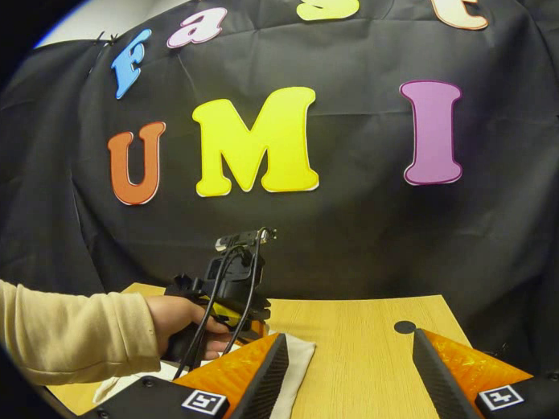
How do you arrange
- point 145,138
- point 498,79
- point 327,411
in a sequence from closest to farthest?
point 327,411
point 498,79
point 145,138

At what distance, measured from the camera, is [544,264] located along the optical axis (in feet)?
1.50

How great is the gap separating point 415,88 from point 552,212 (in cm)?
60.0

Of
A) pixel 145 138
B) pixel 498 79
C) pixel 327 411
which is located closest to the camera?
pixel 327 411

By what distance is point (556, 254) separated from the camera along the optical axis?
1.334ft

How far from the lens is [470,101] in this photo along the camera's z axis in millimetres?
496

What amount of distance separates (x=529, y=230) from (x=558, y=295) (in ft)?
0.84

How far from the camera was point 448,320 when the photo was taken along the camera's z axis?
49.1 cm

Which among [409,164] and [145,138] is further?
[145,138]

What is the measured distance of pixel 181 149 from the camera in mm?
753

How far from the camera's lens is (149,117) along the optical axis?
76.2 centimetres

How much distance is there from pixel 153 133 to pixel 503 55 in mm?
1138

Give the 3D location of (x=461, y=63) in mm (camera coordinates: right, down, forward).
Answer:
(457, -491, 474)

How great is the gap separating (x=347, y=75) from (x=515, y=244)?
2.487 ft

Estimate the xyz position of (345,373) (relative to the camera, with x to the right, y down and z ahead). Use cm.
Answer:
(10.7, 36.8, 40.2)

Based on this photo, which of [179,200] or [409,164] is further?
[179,200]

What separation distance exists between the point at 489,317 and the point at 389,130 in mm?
804

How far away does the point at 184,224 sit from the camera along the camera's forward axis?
31.62 inches

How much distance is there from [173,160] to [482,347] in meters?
1.36

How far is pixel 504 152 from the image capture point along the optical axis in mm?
493

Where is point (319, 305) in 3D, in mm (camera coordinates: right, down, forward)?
(106, 315, 695)

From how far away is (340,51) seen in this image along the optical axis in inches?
22.94

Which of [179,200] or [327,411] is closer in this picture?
[327,411]
